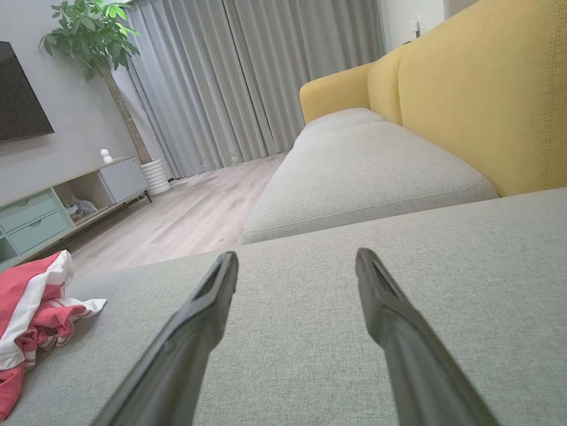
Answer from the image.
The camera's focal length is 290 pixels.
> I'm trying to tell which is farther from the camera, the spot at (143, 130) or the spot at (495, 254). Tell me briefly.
The spot at (143, 130) sits farther back.
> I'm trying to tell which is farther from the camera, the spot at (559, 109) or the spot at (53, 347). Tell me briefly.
The spot at (559, 109) sits farther back.
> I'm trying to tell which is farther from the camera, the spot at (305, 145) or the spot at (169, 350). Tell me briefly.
The spot at (305, 145) sits farther back.
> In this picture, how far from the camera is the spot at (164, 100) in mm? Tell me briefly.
It's roughly 3793 millimeters from the lens.
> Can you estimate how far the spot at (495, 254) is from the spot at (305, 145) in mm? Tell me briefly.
1122 millimeters
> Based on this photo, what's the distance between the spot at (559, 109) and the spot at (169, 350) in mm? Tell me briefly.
624 millimeters or so.
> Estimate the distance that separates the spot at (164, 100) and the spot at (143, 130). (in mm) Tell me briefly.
roughly 455 millimeters
